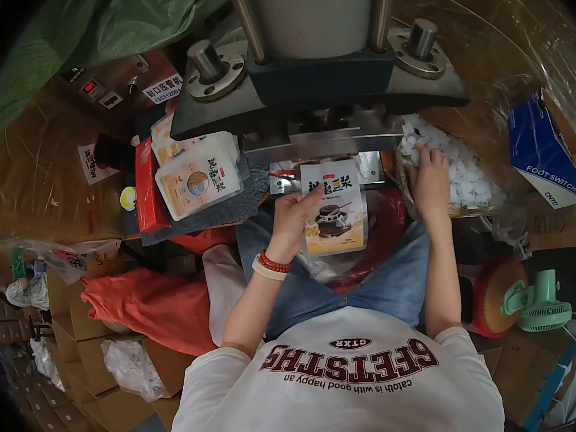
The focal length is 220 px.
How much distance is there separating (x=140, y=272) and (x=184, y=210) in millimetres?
271

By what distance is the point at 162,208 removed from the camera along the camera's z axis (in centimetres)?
44.4

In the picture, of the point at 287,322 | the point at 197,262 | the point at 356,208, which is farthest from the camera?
the point at 197,262

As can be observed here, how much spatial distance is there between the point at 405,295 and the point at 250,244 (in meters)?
0.42

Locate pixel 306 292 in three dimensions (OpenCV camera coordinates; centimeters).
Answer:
(4.5, 19.4, 53.9)

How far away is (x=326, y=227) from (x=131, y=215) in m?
0.51

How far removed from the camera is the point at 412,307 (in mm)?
450

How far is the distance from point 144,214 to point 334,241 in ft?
1.31

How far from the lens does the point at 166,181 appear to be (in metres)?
0.44

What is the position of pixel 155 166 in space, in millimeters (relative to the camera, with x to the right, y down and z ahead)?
(-306, -115, 439)

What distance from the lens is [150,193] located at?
0.43m

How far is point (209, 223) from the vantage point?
436mm

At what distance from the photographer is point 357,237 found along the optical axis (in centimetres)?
35.3

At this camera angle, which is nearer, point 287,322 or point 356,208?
point 356,208

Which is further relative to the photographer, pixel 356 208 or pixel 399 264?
pixel 399 264

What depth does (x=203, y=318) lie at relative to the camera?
2.647 ft

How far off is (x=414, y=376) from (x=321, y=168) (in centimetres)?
34.2

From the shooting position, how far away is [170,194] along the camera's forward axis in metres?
0.44

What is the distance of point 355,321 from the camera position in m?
0.34

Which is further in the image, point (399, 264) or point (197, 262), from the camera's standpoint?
point (197, 262)

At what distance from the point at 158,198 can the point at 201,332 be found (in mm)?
612

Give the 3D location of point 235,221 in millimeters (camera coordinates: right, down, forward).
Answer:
(-104, 11, 433)

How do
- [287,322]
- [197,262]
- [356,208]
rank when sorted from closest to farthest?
[356,208] → [287,322] → [197,262]
